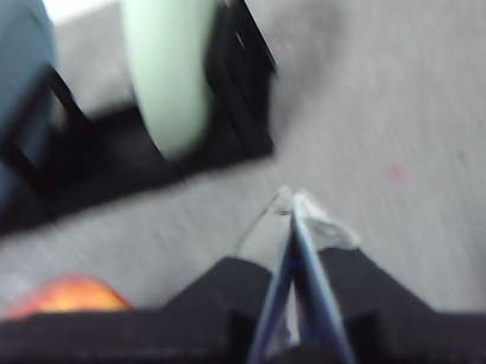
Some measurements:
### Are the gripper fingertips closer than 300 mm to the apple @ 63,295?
yes

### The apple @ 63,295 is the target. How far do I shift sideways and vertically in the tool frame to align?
left 105 mm, down 100 mm

